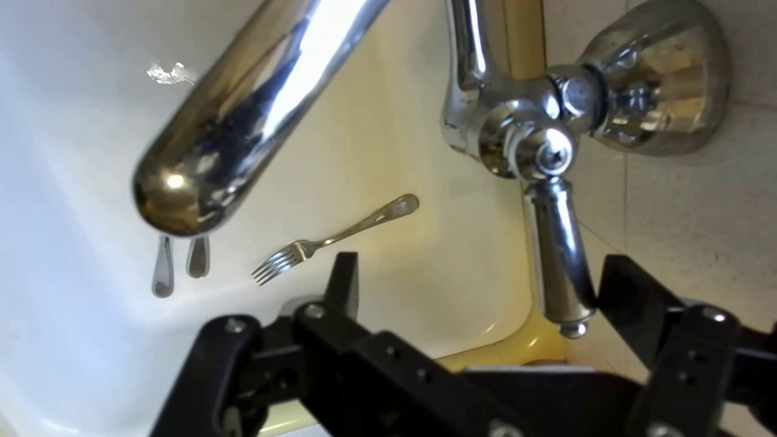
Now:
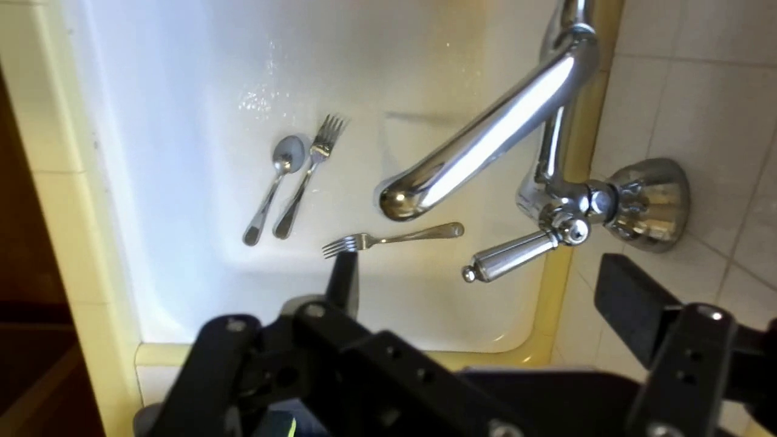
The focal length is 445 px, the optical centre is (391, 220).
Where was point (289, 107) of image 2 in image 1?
[148, 110]
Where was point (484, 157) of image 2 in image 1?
[323, 52]
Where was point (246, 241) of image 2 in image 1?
[158, 293]
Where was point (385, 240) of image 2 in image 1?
[329, 241]
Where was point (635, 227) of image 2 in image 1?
[642, 122]
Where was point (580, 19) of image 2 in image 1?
out of view
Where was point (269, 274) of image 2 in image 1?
[200, 324]
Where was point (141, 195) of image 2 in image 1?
out of view
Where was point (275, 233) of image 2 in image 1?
[191, 272]
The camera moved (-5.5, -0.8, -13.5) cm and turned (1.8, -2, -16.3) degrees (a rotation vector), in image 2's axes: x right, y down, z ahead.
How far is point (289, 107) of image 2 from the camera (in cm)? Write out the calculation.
In image 1: (148, 110)
Lens distortion: small
Without the rotation = (148, 110) rotated by (-1.8, 2, 16.3) degrees = (207, 66)
Shift in x = 207 - 289 = -82 px
Pixels from centre = 207 - 391 = -184 px
Depth = (focal length · move right - pixels from centre · move ahead) / shift = (445 · (-5.5) - (-184) · (-13.5)) / (-82) = (-2447.5 - 2484) / (-82) = -4931.5 / (-82) = 60.1 cm
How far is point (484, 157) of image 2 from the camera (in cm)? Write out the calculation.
In image 1: (323, 52)
Lens distortion: small
Without the rotation = (323, 52) rotated by (-1.8, 2, 16.3) degrees = (386, 58)
Shift in y = 58 - 157 = -99 px
Pixels from centre = 58 - 220 = -162 px
Depth = (focal length · move down - pixels from centre · move ahead) / shift = (445 · (-0.8) - (-162) · (-13.5)) / (-99) = (-356 - 2187) / (-99) = -2543 / (-99) = 25.7 cm
